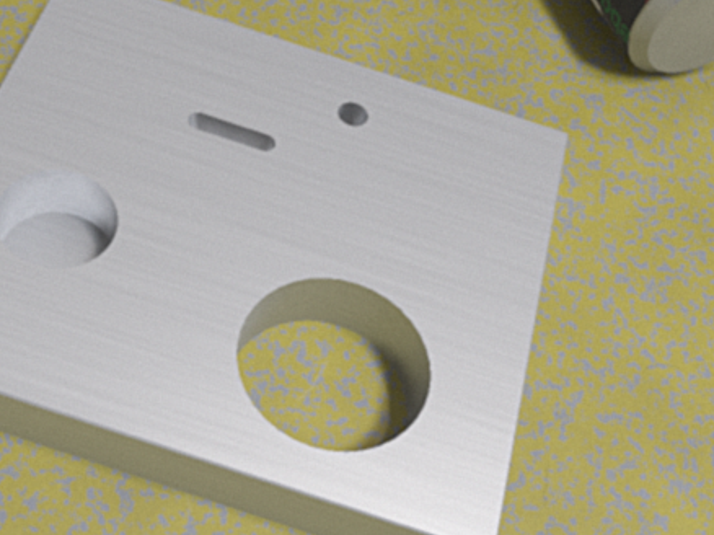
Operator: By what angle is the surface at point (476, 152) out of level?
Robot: 0 deg
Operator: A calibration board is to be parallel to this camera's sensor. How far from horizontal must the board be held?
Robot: 37 deg
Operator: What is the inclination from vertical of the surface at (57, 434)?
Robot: 0 deg
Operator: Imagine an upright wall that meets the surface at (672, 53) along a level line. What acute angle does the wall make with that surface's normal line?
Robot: 90 deg
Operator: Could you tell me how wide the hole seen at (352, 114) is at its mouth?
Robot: 8 mm
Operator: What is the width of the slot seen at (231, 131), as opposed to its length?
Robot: 6 mm
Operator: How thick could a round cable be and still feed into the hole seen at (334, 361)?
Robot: 46 mm
